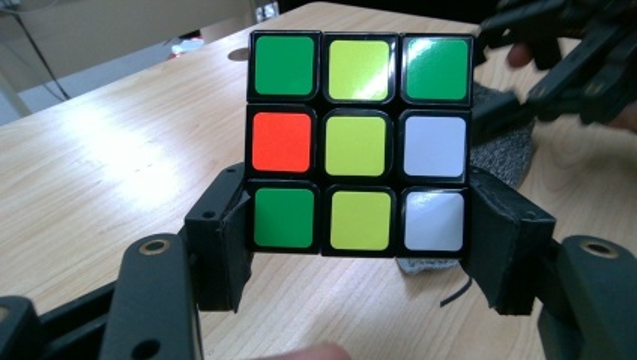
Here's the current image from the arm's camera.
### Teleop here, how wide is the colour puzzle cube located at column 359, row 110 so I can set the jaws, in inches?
Around 2.3 in

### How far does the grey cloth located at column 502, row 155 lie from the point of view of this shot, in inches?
Around 9.7 in

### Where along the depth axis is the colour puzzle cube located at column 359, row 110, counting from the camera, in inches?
Around 3.4 in

